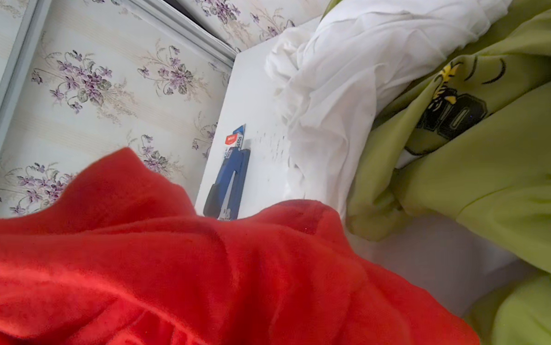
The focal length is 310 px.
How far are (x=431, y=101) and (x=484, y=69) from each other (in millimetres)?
52

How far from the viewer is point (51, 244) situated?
0.09 meters

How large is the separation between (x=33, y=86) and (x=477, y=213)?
779 mm

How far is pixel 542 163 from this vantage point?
0.700 ft

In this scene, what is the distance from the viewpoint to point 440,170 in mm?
258

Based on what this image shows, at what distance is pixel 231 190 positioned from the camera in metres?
0.63

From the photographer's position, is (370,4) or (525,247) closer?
(525,247)

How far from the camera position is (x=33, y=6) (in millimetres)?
629

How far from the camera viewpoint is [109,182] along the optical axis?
136mm

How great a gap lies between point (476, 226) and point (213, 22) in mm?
769

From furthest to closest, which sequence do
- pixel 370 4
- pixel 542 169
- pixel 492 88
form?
pixel 370 4, pixel 492 88, pixel 542 169

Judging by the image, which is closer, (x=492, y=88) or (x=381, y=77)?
(x=492, y=88)

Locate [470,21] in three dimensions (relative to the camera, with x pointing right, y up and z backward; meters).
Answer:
(0.180, 0.129, -0.287)

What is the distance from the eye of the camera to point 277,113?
1.411 ft

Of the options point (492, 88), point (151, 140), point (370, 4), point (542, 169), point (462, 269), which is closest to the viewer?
point (542, 169)

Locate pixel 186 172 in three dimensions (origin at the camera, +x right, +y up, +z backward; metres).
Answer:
(-0.231, -0.005, -0.841)

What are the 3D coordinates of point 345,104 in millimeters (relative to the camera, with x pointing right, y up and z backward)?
(74, 65, -325)

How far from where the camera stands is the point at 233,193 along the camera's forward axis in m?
0.63

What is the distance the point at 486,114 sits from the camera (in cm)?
25.0

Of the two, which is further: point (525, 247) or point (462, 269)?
point (462, 269)

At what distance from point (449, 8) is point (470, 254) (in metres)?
0.22

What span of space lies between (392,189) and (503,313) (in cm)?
13.2

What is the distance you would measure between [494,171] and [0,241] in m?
0.29
